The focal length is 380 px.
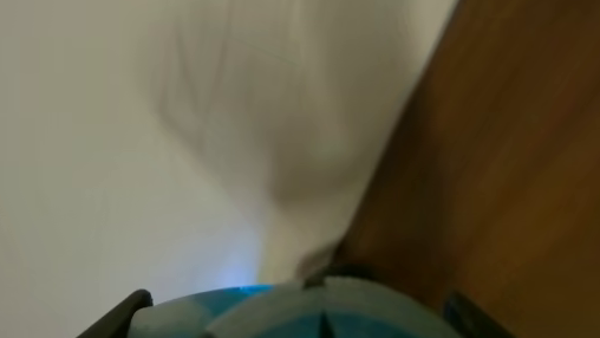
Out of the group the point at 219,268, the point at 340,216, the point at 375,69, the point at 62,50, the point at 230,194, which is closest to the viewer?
the point at 62,50

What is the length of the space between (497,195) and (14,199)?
30.9cm

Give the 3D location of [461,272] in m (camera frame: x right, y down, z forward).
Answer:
(0.134, 0.086, 0.318)

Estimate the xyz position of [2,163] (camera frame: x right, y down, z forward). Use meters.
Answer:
(-0.153, -0.003, 0.193)

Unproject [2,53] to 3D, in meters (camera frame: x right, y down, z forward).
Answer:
(-0.127, -0.049, 0.161)

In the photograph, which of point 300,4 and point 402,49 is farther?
point 402,49

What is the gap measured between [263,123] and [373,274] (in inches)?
9.09

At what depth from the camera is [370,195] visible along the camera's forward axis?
15.48 inches

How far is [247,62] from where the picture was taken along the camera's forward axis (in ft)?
0.746

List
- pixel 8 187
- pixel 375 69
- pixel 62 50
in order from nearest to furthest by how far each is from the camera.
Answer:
pixel 62 50
pixel 8 187
pixel 375 69

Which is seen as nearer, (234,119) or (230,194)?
(234,119)

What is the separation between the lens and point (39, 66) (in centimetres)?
17.0

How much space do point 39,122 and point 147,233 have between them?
12.4 cm

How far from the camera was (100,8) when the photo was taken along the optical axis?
16.6cm

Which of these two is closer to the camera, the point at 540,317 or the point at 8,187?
the point at 8,187

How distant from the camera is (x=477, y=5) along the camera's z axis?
258mm

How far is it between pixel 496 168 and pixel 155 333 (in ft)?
0.861

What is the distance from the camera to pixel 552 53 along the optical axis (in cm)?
22.7

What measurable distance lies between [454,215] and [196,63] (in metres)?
0.230

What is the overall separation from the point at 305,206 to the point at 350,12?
189 millimetres

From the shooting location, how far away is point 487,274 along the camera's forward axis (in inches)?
11.72

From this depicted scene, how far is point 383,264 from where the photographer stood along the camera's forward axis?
400mm

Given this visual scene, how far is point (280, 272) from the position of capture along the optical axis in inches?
17.28
